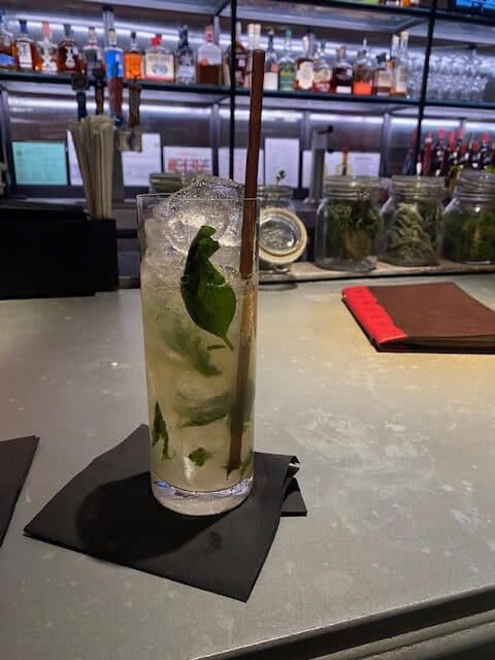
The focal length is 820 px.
Please verify whether the lens is less than 3.2 feet from pixel <492, 239>.
Answer:
no
Is pixel <43, 236> or is the glass jar with herb seen at <348, 224> the farther one from the camera?
Answer:
glass jar with herb seen at <348, 224>
depth from camera for pixel <100, 177>
Measure in feet. A rough figure will do.
Answer:
4
Is pixel <129, 447> less than 1.2 feet away from where the picture was taken?
Answer:
no
